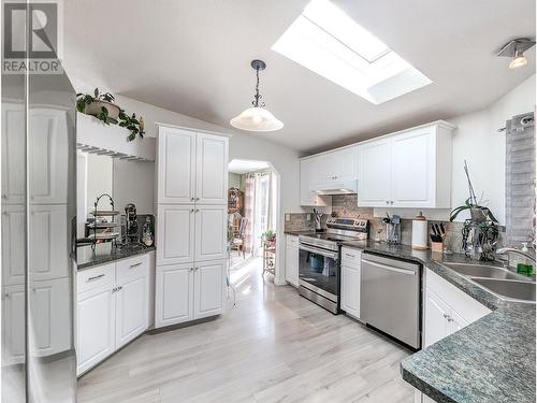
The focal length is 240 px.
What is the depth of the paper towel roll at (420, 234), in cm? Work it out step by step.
Opposite edges: (419, 219), (419, 249)
True size ≈ 33.4 cm
Size in the image = 249 − 219 = 30 px
Depth = focal length × true size ÷ size in the image = 240 × 33.4 ÷ 30 = 267.2 cm
